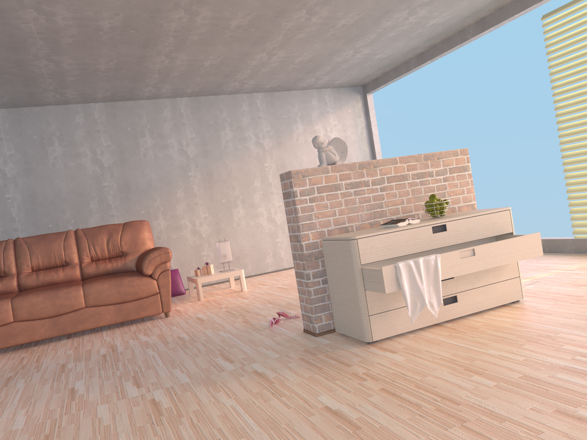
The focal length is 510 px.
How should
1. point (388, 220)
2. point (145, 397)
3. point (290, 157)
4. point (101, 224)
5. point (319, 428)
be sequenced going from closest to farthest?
point (319, 428) < point (145, 397) < point (388, 220) < point (101, 224) < point (290, 157)

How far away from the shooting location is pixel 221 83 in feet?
20.4

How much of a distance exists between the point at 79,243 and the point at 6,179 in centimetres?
148

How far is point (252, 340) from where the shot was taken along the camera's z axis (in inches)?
132

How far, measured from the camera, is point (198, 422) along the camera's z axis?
2.11 m

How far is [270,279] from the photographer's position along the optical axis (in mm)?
6310

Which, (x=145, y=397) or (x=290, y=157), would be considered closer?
(x=145, y=397)

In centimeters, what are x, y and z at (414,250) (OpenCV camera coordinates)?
(70, 17, 295)

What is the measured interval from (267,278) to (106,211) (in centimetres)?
215

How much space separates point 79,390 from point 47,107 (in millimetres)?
4243

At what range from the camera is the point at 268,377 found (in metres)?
2.55

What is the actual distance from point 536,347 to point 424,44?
4432 millimetres

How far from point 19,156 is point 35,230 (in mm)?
870

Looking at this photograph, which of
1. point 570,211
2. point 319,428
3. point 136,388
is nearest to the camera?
point 319,428

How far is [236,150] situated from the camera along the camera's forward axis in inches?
269

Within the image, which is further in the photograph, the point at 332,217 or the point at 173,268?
the point at 173,268

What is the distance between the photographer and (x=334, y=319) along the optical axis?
317cm

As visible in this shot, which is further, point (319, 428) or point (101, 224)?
point (101, 224)

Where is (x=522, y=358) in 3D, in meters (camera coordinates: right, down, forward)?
(1.02, 0.62, 2.26)

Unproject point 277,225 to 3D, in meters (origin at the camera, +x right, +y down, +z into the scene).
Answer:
(-0.22, 0.08, 7.02)

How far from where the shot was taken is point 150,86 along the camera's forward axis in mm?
5870

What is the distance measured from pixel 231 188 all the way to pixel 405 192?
3682mm

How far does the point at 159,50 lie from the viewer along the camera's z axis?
474 centimetres
